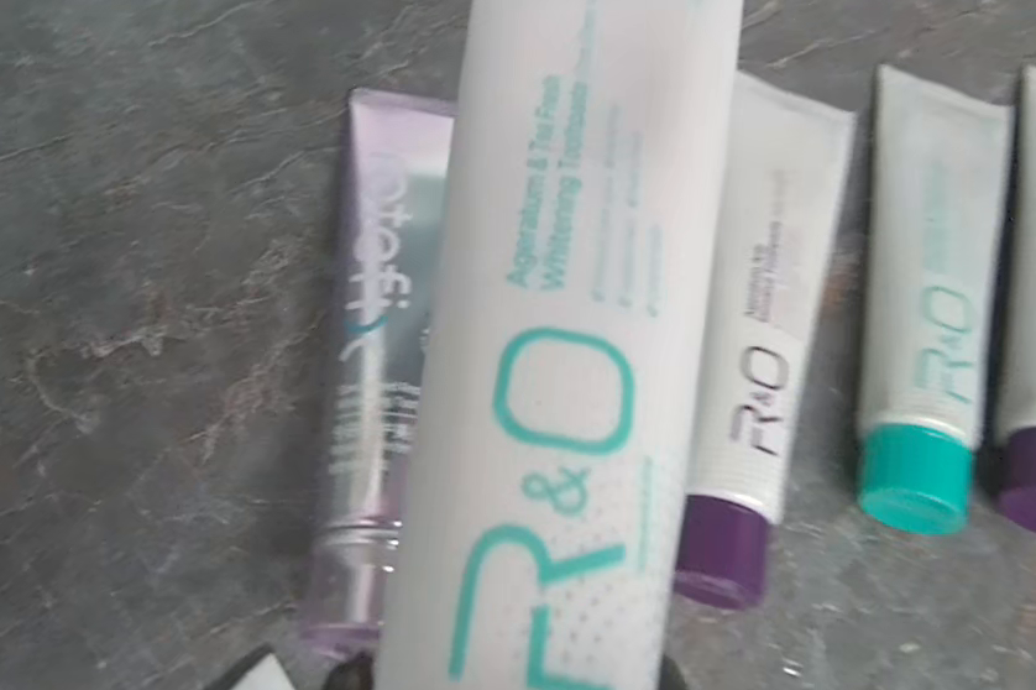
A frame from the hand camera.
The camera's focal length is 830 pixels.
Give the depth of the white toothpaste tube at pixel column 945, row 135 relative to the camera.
Estimated at 29.1 centimeters.
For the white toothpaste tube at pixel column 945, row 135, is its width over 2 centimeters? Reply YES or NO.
YES
